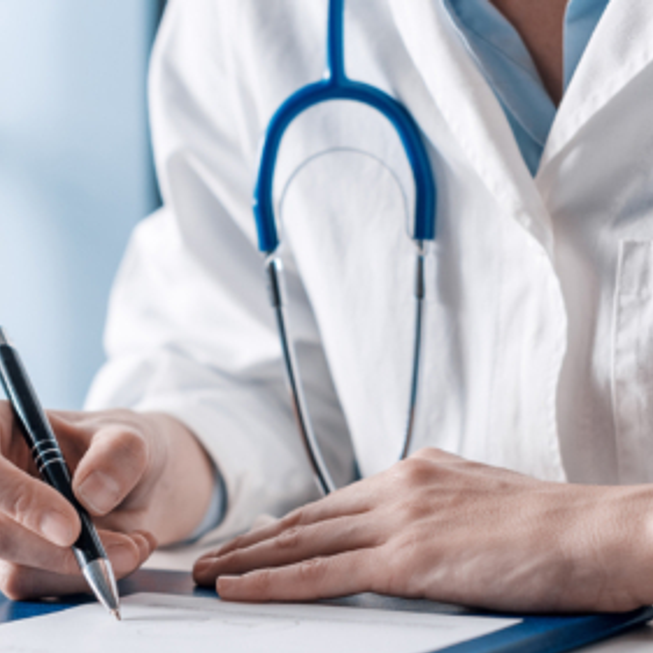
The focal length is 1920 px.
How far away from the viewer does the black pen at <52, 465> sit? A rough figure will do.
The black pen at <52, 465> sits about 0.74 m away.
How far from the camera would you say the stethoscope ear tube at <296, 375> is? A rough figure will do.
Its depth is about 0.94 m.
